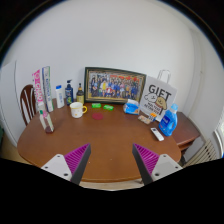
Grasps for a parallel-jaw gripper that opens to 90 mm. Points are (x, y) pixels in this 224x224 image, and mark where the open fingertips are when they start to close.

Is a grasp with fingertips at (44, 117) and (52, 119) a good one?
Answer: No

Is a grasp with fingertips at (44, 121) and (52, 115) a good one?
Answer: Yes

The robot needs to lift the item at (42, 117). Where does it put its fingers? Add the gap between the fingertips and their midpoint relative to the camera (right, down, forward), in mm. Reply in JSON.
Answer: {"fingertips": [[39, 120], [50, 115]], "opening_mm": 90, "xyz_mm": [-410, 40, 411]}

